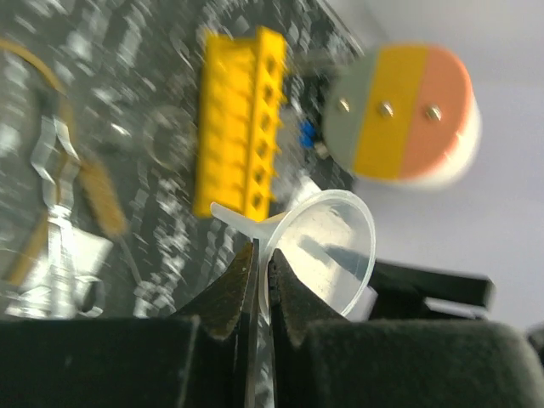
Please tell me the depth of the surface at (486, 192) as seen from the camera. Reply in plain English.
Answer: Depth: 75.6 cm.
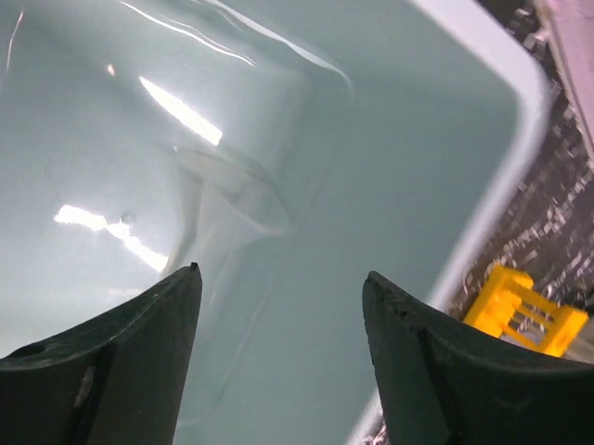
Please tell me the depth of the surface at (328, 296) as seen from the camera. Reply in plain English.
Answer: Depth: 22.4 cm.
